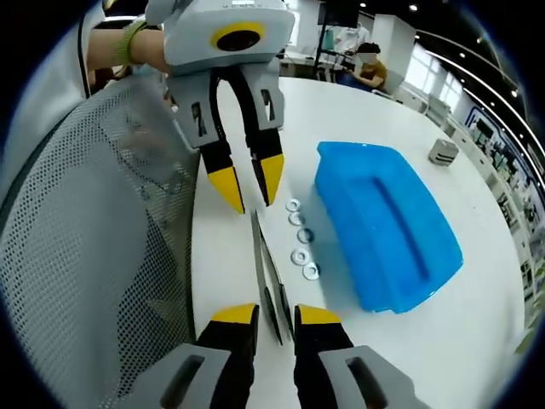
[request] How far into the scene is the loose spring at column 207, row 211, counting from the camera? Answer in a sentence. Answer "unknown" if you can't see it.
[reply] unknown
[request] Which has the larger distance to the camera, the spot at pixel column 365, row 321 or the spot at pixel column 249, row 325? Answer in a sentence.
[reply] That's the spot at pixel column 365, row 321.
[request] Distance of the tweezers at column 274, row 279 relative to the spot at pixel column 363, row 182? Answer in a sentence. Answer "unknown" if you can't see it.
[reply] My estimate is 16.4 cm.
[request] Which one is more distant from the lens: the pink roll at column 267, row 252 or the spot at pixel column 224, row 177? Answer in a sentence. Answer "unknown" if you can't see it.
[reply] unknown
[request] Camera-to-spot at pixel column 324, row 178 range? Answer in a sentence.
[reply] I'd say 17.3 cm.
